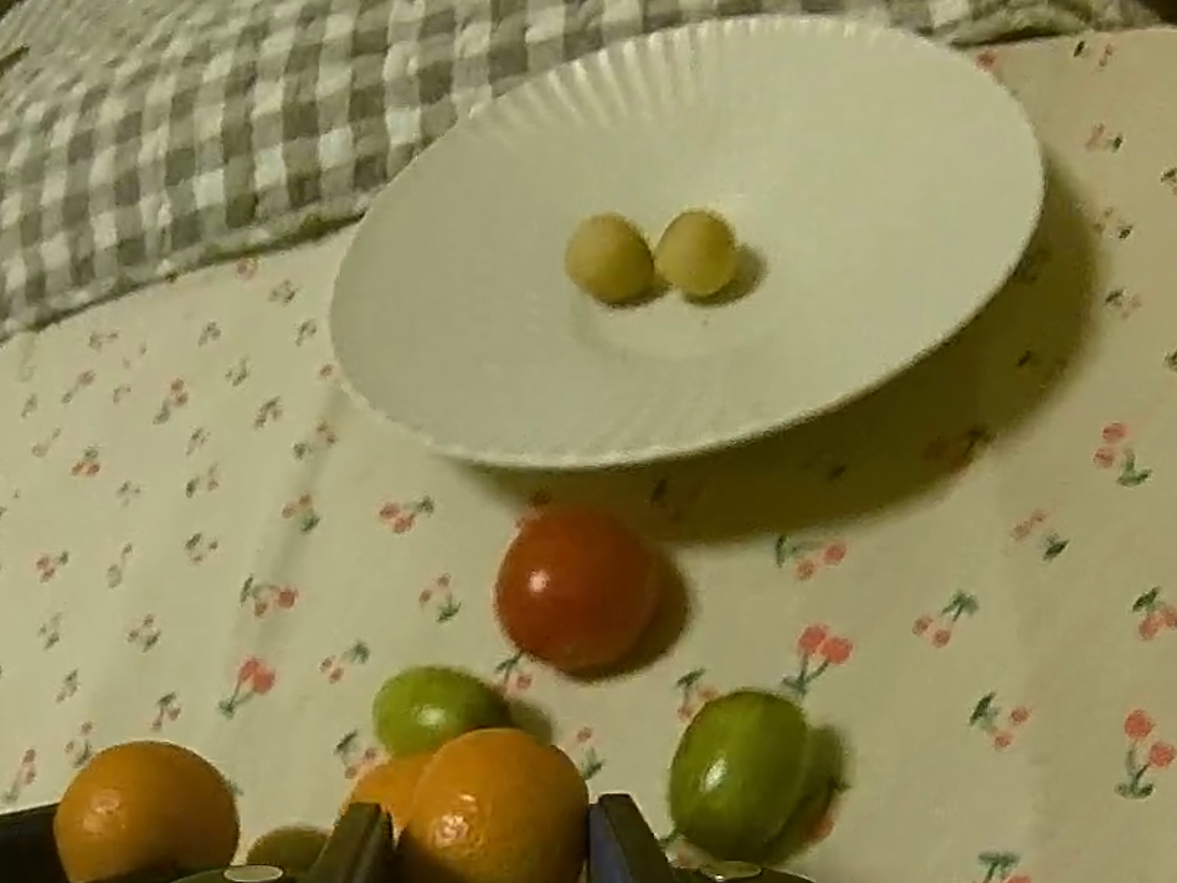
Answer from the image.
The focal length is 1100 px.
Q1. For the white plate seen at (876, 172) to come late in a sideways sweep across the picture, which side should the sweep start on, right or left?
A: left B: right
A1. A: left

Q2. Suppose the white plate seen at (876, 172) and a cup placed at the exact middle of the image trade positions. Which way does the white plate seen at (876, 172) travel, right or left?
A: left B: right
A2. A: left

